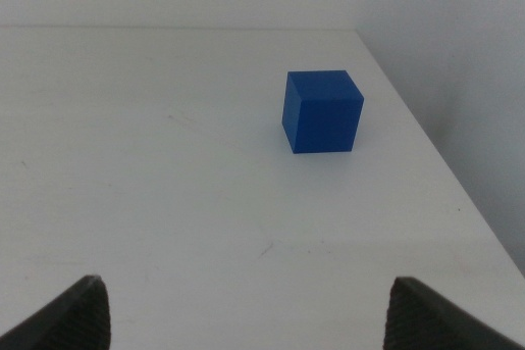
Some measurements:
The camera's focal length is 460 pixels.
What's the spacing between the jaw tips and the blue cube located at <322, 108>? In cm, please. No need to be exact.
27
